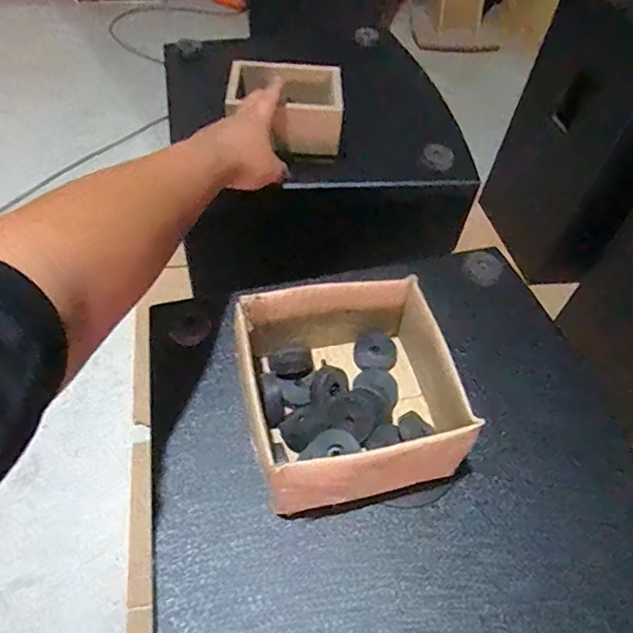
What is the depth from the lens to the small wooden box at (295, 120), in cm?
65.3
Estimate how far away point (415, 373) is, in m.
0.377
